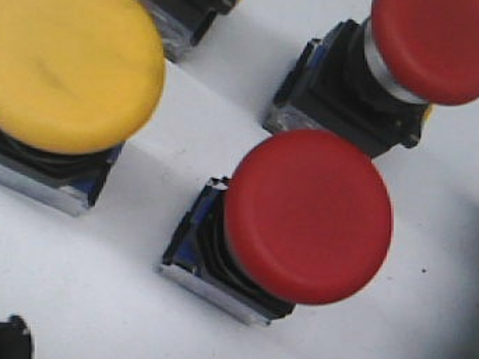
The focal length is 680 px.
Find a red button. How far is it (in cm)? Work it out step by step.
Location: (306, 200)
Edges: (308, 130), (308, 303)
Apparent size = 303 − 130 = 173 px
Real size ≈ 3.8 cm
Depth = focal length × real size ÷ apparent size = 680 × 3.8 ÷ 173 = 14.9 cm
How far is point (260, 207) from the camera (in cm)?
14.2
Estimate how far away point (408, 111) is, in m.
0.189
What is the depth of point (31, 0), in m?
0.133
